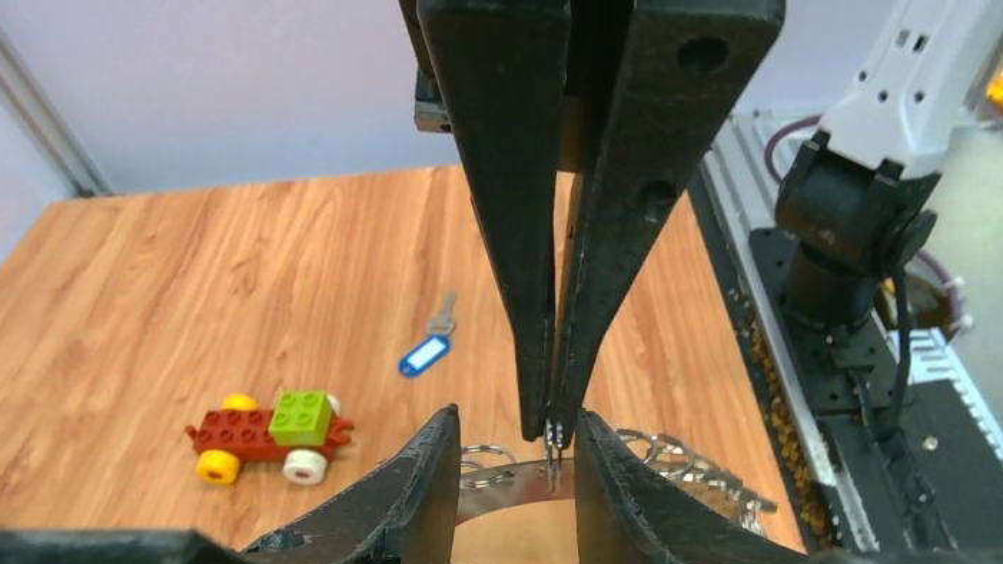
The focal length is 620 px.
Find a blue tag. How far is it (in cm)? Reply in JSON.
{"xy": [429, 351], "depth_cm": 50.0}
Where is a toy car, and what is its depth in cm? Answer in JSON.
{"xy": [291, 435], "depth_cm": 41.0}
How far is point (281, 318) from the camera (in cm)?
54.3
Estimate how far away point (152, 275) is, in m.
0.60
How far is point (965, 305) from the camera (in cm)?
48.7
